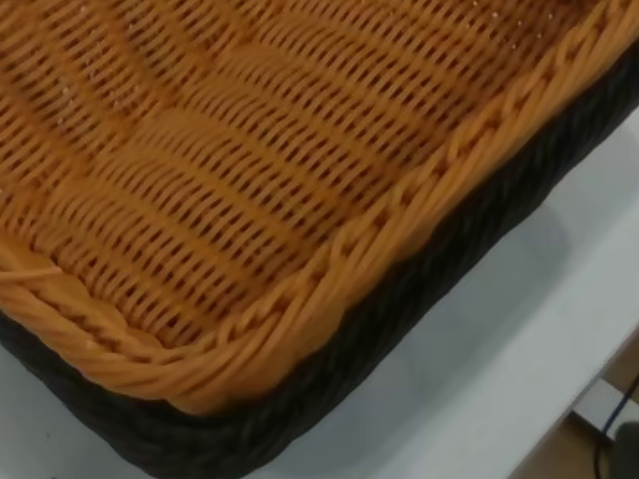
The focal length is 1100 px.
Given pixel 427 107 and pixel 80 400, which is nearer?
pixel 80 400

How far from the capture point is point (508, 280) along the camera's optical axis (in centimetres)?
50.8

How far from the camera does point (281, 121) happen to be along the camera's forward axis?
0.520m

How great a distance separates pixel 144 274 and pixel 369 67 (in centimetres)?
15.1

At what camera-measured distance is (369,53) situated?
53.7 centimetres

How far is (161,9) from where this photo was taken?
51.5 centimetres

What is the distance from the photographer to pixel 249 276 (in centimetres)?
47.0

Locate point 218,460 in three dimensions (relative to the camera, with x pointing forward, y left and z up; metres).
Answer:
(0.354, 0.033, -0.071)

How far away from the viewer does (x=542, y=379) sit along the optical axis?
478 mm

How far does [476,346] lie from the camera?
1.594ft

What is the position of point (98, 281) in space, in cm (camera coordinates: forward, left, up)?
(47.2, 9.6, -1.8)

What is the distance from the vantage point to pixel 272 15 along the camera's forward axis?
56.1 centimetres

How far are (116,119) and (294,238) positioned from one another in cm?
10.9

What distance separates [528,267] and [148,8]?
0.212 meters

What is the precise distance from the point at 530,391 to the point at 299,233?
120 mm

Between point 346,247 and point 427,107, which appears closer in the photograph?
point 346,247

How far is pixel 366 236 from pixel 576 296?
0.633 ft

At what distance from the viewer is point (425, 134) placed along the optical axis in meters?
0.504

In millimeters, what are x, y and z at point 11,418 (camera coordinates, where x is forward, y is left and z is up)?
(453, 128, -74)

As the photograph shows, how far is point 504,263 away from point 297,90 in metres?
0.128

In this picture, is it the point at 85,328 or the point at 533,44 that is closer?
the point at 85,328
